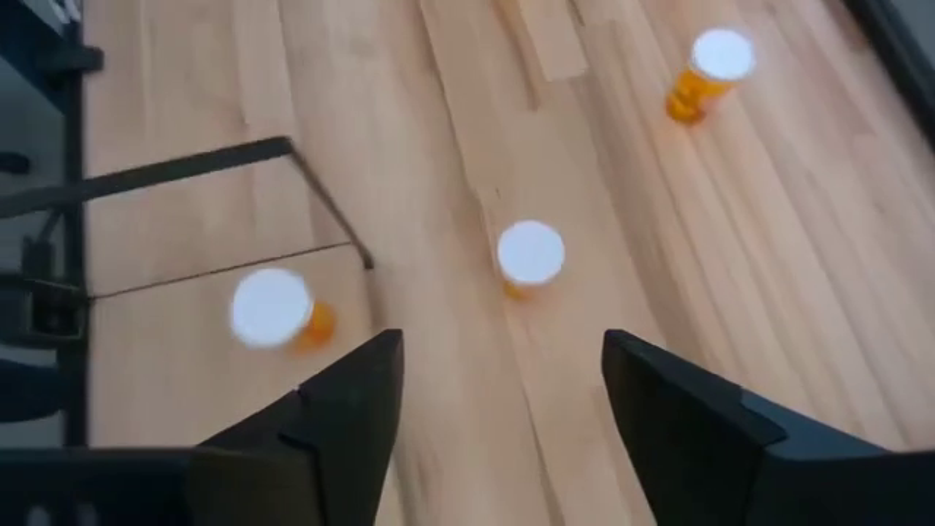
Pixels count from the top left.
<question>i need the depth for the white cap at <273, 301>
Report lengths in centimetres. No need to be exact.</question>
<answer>27</answer>
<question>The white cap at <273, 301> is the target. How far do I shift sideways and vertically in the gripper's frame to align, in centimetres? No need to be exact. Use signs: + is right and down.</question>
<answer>(-12, 6)</answer>
